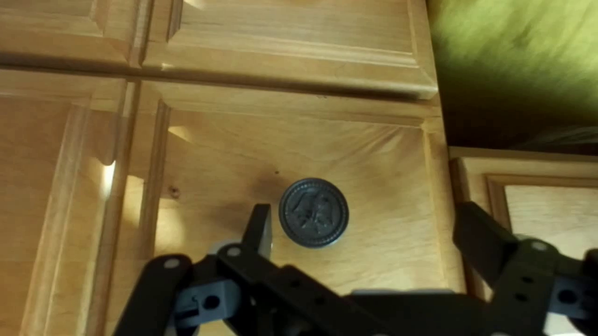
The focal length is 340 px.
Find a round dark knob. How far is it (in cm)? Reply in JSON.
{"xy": [313, 213], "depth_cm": 14.9}
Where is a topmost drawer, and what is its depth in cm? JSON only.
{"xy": [210, 140], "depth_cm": 17.1}
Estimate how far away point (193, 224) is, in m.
0.157
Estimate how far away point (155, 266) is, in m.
0.104
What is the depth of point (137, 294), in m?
0.093
